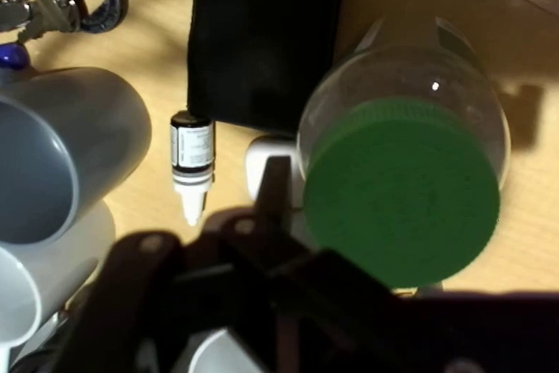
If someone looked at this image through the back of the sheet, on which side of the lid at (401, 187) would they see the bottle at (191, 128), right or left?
Right
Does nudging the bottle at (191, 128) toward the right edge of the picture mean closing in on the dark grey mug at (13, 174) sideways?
No
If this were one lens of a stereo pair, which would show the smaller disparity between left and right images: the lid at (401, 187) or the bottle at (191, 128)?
The bottle
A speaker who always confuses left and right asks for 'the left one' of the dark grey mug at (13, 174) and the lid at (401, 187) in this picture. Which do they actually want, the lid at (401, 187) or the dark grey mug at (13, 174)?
The lid
